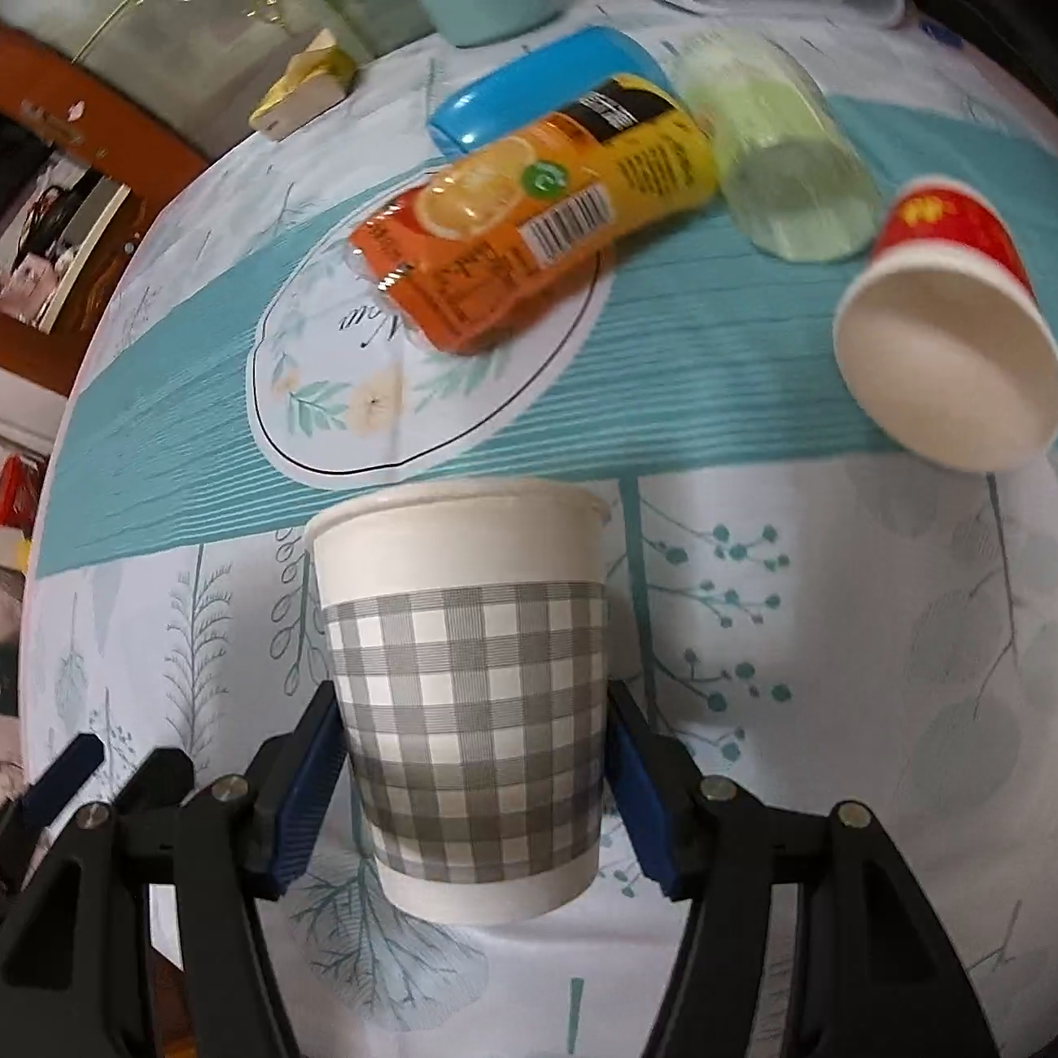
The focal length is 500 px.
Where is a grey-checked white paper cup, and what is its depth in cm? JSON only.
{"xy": [469, 692], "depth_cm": 8.6}
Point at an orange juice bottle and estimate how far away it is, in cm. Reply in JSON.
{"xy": [526, 212], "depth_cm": 12.4}
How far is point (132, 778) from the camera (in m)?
0.12
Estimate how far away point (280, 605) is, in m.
0.20
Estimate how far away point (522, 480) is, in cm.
8.9
